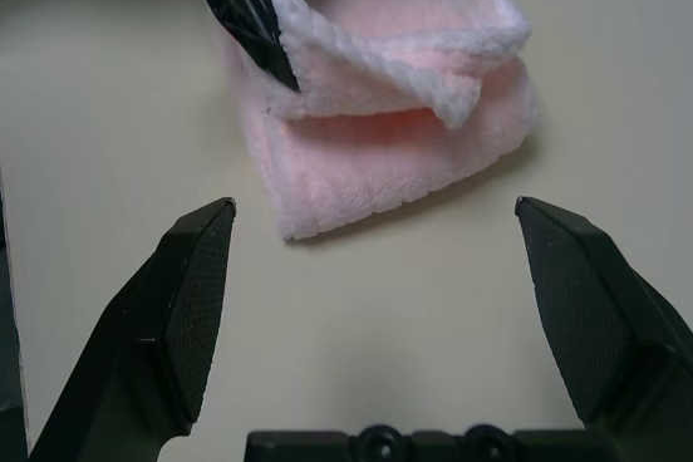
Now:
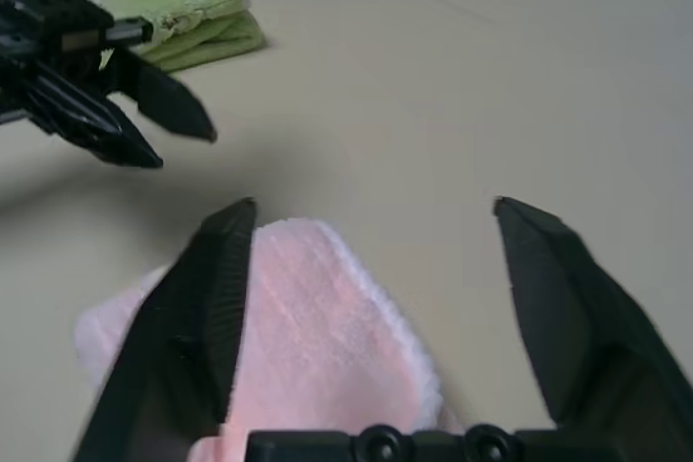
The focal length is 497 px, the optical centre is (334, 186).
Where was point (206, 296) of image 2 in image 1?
on the gripper
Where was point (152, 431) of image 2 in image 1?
on the gripper
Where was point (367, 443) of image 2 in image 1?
on the gripper
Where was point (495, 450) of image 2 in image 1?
on the gripper
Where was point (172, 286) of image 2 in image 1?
on the gripper
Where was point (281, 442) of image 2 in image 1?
on the gripper
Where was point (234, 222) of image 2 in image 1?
on the gripper
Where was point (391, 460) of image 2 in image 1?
on the gripper
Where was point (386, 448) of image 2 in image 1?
on the gripper
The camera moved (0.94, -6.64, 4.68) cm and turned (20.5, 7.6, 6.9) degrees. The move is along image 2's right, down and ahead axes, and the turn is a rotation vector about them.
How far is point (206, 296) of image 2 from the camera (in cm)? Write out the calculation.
Same point in image 1: it moves with the camera, so can't triangulate
Depth by eye ≈ 9.3 cm
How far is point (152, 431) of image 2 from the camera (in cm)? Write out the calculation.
Same point in image 1: it moves with the camera, so can't triangulate
Depth by eye ≈ 7.6 cm
